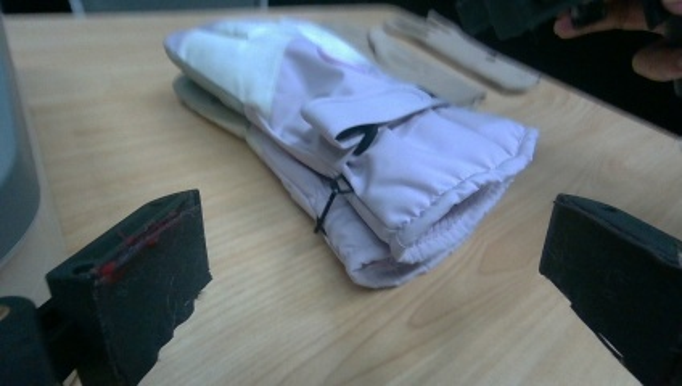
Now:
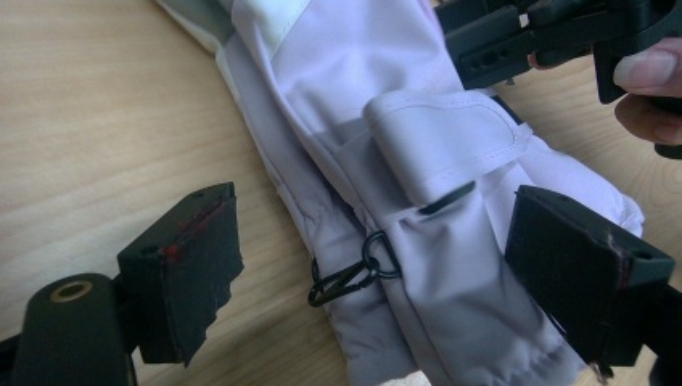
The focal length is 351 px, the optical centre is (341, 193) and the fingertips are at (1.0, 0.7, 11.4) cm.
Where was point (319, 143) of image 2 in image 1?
[298, 147]
